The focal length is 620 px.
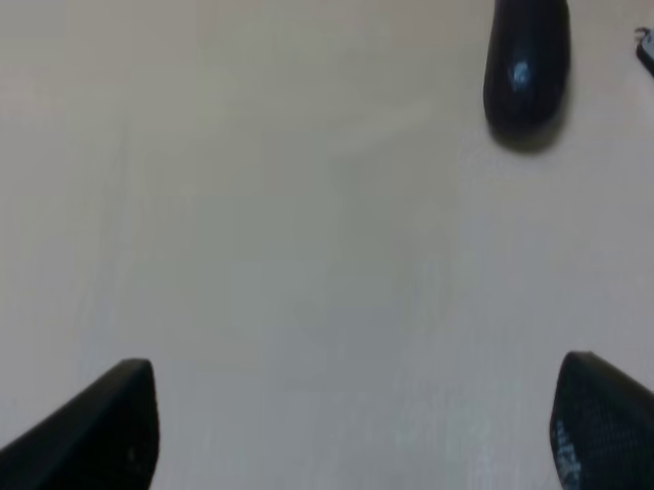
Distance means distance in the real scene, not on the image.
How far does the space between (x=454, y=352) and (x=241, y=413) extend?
0.326 ft

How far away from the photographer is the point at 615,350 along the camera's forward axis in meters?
0.287

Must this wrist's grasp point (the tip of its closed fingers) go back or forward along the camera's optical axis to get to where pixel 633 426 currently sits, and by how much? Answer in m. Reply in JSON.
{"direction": "back", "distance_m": 0.030}

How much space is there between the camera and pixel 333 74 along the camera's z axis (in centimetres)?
33.0

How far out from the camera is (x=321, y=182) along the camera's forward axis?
311mm

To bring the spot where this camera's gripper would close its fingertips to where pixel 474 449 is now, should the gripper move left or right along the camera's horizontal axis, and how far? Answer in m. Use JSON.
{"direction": "right", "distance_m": 0.058}

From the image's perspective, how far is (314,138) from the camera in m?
0.318

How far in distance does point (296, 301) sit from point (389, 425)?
0.228 ft

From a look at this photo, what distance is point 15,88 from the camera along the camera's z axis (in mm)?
320

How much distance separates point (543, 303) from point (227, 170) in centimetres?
16.6

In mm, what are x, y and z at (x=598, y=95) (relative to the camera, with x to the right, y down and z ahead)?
(139, -81, 329)

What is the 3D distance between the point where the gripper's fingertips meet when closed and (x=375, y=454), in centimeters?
15.7

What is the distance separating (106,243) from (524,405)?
207 millimetres

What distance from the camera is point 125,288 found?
289mm

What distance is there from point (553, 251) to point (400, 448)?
12.0 cm

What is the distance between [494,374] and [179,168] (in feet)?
0.592

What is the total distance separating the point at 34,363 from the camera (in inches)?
10.82

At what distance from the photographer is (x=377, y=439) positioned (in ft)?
0.887

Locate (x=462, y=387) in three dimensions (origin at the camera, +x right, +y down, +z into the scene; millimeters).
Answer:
(58, 63, 280)

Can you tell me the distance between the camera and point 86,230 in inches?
11.69

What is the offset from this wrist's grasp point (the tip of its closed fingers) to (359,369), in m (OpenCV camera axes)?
(0.009, 0.025, 0.157)

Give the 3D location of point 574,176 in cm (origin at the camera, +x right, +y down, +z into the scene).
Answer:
(12.2, -3.7, 31.5)
